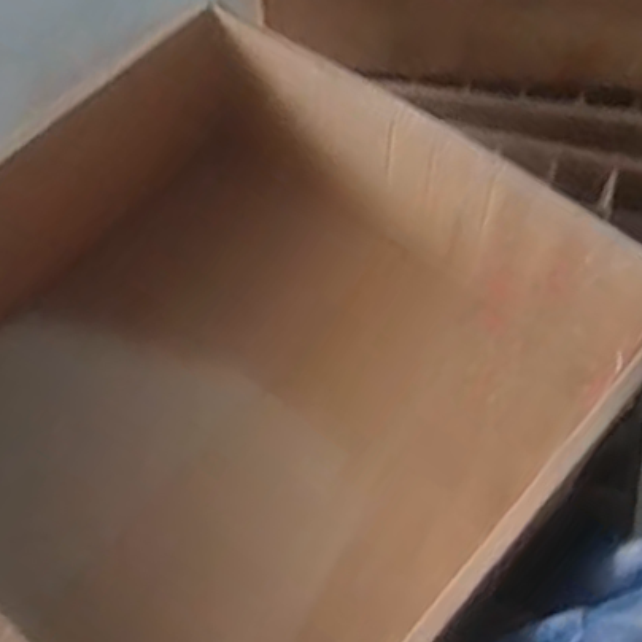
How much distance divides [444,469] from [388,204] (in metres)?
0.24

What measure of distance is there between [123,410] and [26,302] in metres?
0.16

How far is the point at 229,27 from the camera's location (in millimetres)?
889

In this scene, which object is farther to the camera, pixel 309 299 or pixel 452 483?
pixel 309 299

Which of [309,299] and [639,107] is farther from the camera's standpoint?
[639,107]

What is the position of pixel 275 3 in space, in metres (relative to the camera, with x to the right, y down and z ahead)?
(-0.051, -0.349, 1.029)

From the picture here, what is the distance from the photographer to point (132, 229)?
2.931ft

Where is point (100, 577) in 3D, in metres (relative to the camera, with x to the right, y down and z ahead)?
(-0.192, 0.224, 0.772)

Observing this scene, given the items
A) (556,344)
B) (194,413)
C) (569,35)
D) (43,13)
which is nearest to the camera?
(556,344)

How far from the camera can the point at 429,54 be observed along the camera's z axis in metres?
1.05

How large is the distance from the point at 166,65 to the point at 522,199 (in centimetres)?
36.1

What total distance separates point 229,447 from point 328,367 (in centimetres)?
11.5

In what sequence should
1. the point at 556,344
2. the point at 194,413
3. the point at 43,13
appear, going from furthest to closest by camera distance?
the point at 43,13
the point at 194,413
the point at 556,344

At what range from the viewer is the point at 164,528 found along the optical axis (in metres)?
0.79

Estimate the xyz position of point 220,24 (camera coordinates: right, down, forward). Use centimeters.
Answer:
(-9.7, -28.2, 88.6)

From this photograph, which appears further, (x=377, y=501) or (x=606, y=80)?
(x=606, y=80)

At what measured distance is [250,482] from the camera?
80.3 cm

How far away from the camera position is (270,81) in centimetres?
87.3

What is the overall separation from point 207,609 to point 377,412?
0.23 meters

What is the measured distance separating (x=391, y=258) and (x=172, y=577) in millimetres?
342

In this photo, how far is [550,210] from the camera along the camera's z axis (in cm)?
76.9

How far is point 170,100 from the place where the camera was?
2.914 ft

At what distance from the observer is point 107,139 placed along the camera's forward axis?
2.833 ft
